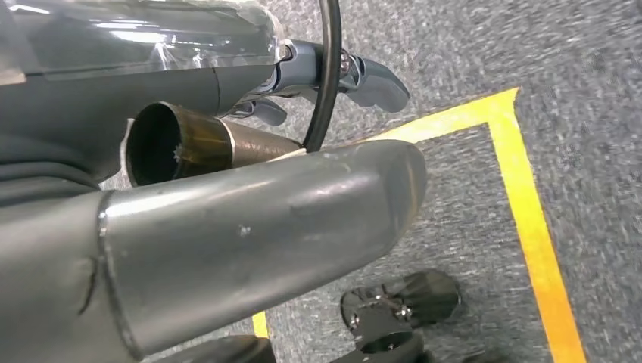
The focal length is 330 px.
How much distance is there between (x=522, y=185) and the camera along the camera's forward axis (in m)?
0.602

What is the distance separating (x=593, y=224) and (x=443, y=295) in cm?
28.5

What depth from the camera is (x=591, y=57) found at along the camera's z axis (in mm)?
567

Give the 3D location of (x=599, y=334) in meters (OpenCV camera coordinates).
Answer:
(0.475, 0.266, 0.553)

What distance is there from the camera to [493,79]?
0.625 meters

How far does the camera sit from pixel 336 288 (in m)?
0.748

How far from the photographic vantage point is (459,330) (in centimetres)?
63.7

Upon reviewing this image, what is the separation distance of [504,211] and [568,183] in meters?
0.114

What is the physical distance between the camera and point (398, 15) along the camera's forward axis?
70.0 cm

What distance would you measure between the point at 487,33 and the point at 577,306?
0.526 meters

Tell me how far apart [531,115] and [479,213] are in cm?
20.5

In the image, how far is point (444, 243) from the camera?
0.653 m

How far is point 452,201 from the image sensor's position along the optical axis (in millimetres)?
649

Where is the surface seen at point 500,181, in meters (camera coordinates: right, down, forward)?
(0.339, 0.006, 0.617)

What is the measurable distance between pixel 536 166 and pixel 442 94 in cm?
22.2

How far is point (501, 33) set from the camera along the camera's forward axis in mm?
621

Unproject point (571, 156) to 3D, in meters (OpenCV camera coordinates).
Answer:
(0.445, -0.040, 0.574)

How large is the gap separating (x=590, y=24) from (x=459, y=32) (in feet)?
0.696
